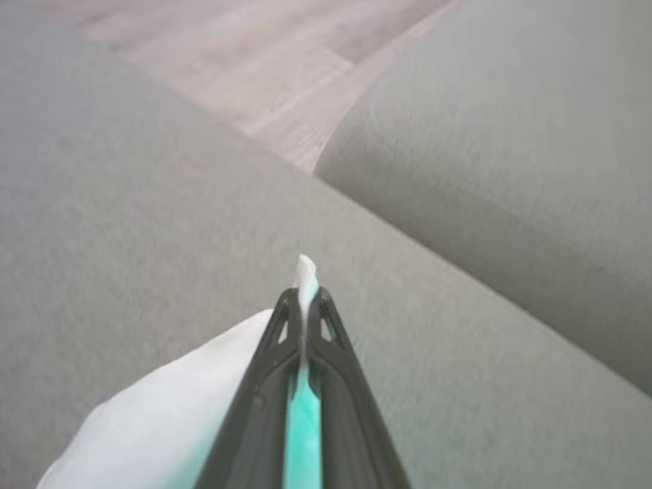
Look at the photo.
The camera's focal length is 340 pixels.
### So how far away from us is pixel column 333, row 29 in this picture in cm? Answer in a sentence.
Pixel column 333, row 29 sits about 125.5 cm away.

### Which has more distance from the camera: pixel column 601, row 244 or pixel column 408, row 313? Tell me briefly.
Farther: pixel column 601, row 244

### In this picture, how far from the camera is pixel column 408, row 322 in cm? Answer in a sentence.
The depth is 21.9 cm.

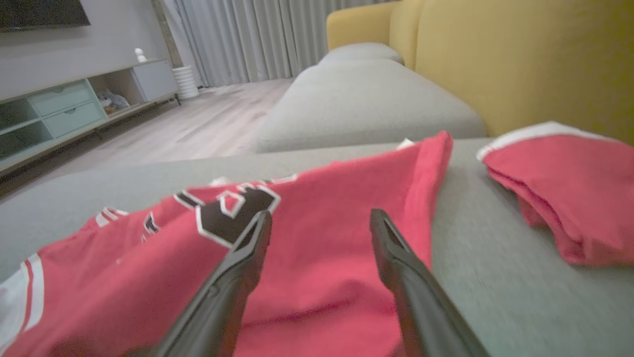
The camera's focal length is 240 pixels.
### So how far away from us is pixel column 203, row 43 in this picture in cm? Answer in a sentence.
Pixel column 203, row 43 sits about 329.2 cm away.

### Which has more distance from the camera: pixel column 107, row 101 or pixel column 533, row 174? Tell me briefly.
Farther: pixel column 107, row 101

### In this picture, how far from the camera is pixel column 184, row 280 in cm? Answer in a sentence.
The depth is 13.6 cm.

